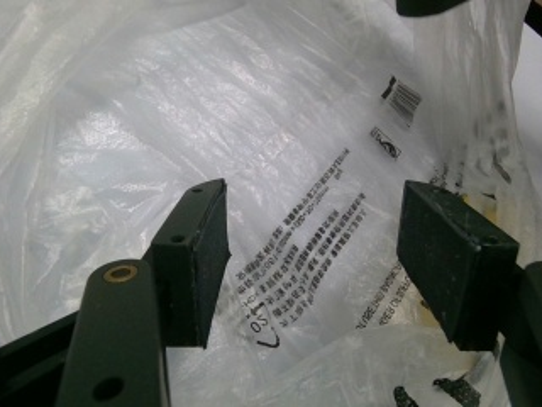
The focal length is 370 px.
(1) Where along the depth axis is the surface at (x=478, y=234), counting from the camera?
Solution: ~71 mm
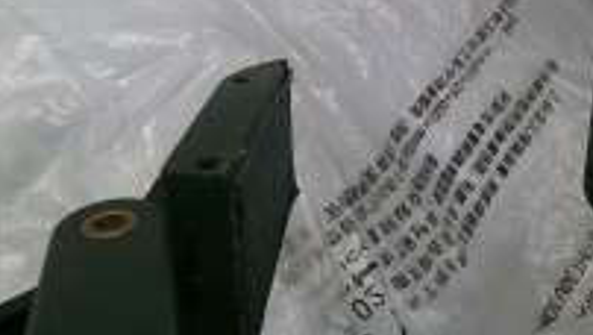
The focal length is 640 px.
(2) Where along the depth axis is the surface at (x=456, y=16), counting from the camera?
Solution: ~157 mm
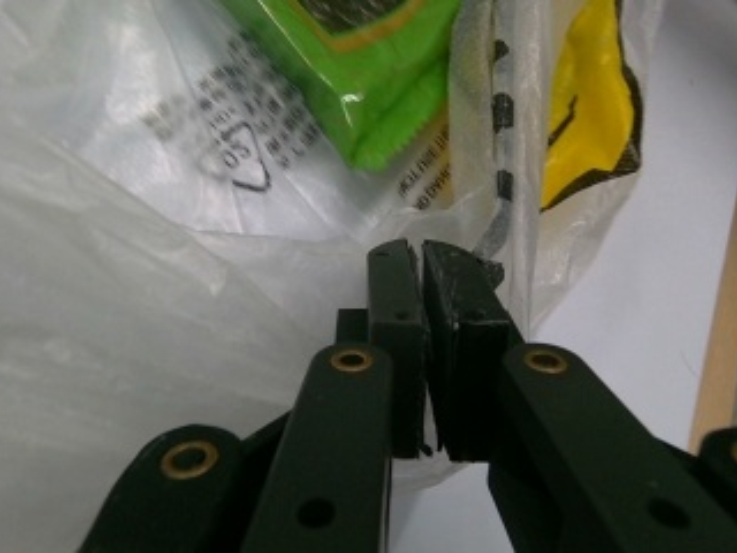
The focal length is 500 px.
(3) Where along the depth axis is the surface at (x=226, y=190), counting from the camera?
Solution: ~102 mm
